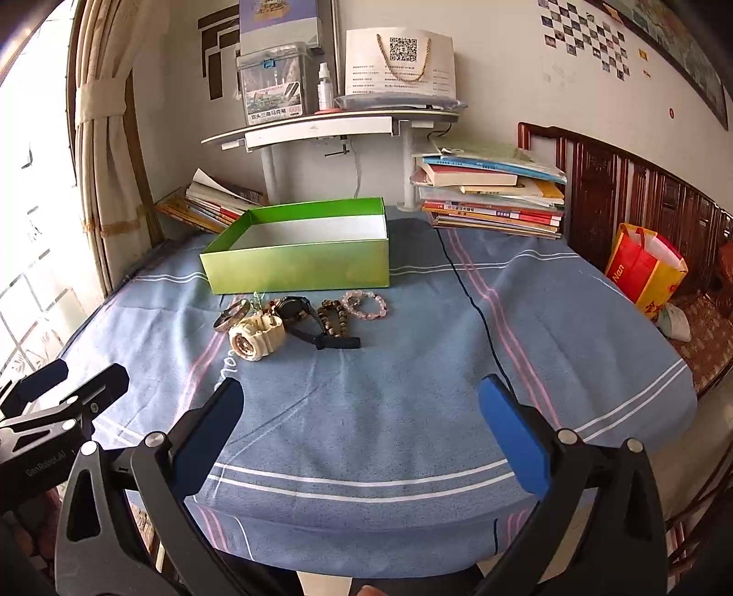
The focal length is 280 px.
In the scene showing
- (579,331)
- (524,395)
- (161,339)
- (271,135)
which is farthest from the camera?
(271,135)

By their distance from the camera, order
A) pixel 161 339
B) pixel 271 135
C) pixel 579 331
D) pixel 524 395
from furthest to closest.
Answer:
pixel 271 135 > pixel 161 339 > pixel 579 331 > pixel 524 395

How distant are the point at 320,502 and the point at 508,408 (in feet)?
0.530

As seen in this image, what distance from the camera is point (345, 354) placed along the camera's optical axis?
29.3 centimetres

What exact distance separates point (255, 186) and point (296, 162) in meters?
0.138

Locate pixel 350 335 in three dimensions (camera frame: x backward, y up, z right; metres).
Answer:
(-0.316, -0.042, -0.014)

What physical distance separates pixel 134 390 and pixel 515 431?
374 millimetres

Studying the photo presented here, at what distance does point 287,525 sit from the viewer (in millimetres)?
150

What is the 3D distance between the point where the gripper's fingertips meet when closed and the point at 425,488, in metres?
0.121

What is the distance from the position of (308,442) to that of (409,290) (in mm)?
242

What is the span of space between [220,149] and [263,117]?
252 mm

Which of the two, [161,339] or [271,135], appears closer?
[161,339]

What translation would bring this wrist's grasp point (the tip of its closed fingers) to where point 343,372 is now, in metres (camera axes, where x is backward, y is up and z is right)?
(-0.145, -0.037, -0.020)

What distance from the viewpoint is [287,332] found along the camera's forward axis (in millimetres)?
325

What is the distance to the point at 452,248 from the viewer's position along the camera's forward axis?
0.475m

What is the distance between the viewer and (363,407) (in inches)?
9.36

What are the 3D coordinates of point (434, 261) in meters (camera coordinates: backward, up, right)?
(-0.443, 0.060, 0.117)

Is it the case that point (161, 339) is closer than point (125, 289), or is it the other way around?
point (161, 339)

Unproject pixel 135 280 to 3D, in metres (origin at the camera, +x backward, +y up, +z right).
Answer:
(-0.473, 0.038, -0.499)

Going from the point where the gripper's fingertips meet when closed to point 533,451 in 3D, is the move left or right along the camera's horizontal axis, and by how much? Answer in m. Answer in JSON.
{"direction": "right", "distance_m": 0.048}

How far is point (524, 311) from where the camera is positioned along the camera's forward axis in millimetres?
324

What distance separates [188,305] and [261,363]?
19.1cm

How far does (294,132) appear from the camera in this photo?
1.273ft

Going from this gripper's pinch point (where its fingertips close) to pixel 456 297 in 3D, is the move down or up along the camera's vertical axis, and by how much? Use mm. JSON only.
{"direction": "up", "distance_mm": 37}

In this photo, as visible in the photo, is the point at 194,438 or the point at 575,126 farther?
the point at 575,126

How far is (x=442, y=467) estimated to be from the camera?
18.3 centimetres

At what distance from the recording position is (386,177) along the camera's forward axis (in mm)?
693
